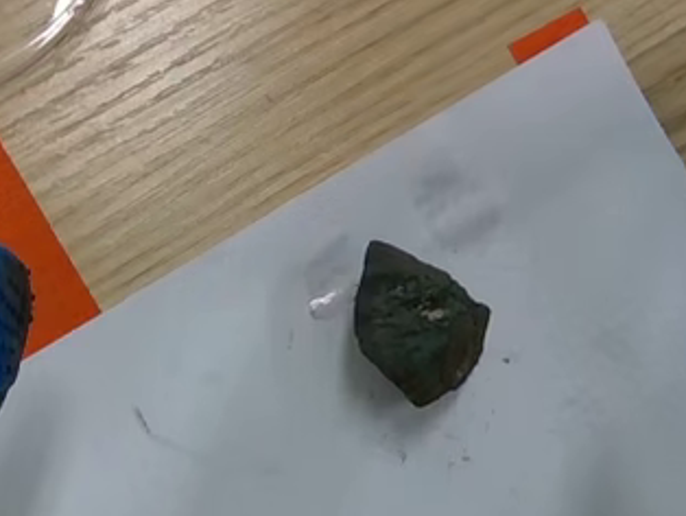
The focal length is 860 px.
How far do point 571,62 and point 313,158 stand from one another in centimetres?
5.7

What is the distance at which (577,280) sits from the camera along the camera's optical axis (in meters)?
0.170

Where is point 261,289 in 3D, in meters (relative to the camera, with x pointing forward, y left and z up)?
(0.156, 0.015, -0.006)

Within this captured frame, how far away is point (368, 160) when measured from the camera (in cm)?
16.5

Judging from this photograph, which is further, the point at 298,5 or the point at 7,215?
the point at 298,5

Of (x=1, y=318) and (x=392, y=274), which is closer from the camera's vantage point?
(x=1, y=318)

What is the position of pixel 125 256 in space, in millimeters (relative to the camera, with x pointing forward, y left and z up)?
(152, 39, 0)

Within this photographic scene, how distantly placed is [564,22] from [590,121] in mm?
22

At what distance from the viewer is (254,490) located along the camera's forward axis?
149 millimetres

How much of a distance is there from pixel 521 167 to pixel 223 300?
0.064 metres

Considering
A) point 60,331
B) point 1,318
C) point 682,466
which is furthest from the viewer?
point 682,466

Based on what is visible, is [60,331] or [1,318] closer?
[1,318]

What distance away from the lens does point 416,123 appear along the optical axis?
16.9cm

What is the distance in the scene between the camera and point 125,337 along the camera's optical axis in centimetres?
14.9

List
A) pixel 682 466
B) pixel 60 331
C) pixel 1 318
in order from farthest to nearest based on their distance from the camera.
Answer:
pixel 682 466 → pixel 60 331 → pixel 1 318

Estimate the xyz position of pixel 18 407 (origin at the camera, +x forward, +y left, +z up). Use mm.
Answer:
(142, 55, -26)

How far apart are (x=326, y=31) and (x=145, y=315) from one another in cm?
6.6

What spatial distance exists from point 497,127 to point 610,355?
49mm

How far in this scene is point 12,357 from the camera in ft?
0.346

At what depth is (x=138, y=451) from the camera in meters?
0.145

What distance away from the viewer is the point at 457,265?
0.165 meters

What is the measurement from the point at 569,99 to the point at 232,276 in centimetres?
7.7

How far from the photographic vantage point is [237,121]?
16.1 centimetres
